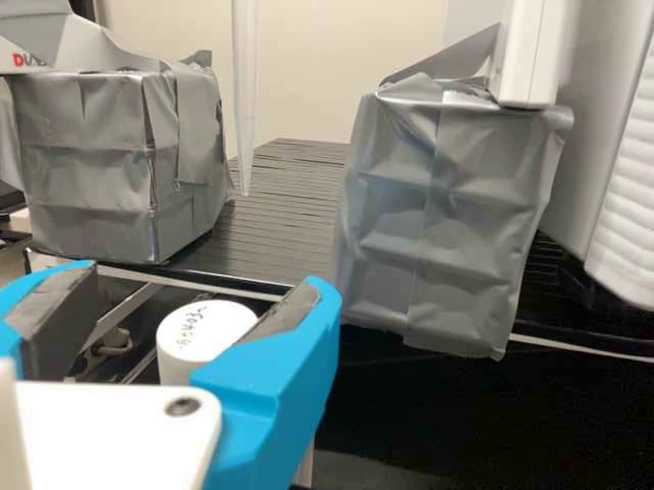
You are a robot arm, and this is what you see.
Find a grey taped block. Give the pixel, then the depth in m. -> (445, 204), 0.198m
